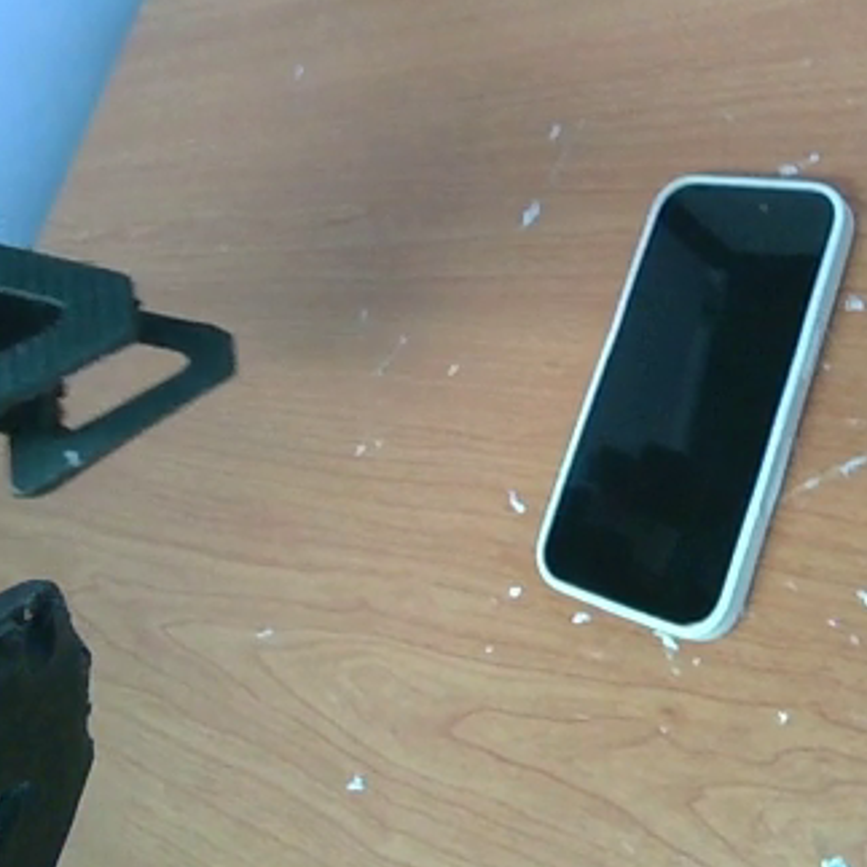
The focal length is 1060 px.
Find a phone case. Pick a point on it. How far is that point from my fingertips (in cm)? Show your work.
Where the fingertips would meet: pixel (597, 642), depth ≈ 9.6 cm
Phone case: pixel (806, 355), depth ≈ 32.6 cm
Forward = object depth − fingertip depth = 32.6 − 9.6 = 23.0 cm
Right of the fingertips ≈ 6.8 cm
Down from the fingertips ≈ -1.1 cm
Straight-line distance = √(forward² + right² + down²) = √(23.0² + 6.8² + (-1.1)²) = 24.0 cm
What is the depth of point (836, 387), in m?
0.327
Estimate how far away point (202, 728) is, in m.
0.424
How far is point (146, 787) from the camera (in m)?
0.430
